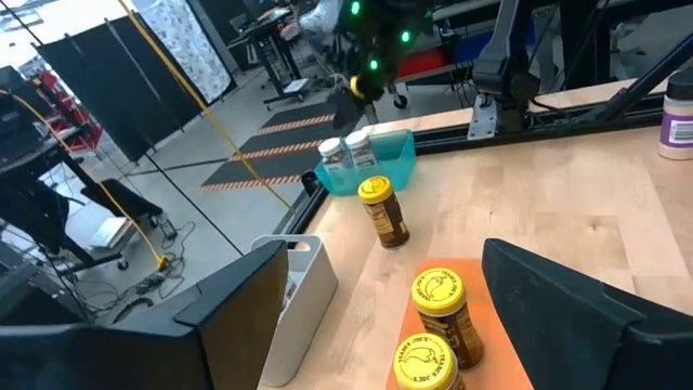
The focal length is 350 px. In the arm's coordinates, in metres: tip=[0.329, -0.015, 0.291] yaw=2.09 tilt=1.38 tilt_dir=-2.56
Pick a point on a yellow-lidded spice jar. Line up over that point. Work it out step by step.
Yellow-lidded spice jar: pixel (439, 294)
Going straight down, the gripper lands: below the picture
Offset right in the picture: about 0.012 m
Offset up in the picture: about 0.143 m
Picture right, in the arm's axes = (cos(yaw), sin(yaw)) = (cos(2.09), sin(2.09)) = (-0.496, 0.868)
Picture up, in the arm's axes = (-sin(yaw), cos(yaw)) = (-0.868, -0.496)
Move = offset right * picture right + offset up * picture up = 0.012 * (-0.496, 0.868) + 0.143 * (-0.868, -0.496) = (-0.130, -0.061) m
New position = tip + move = (0.329, -0.015) + (-0.130, -0.061) = (0.199, -0.076) m
Length of the move = sqrt((-0.130)^2 + (-0.061)^2) = 0.144 m
Lined up before moving (within 0.02 m)? 0.144 >= 0.02, so no
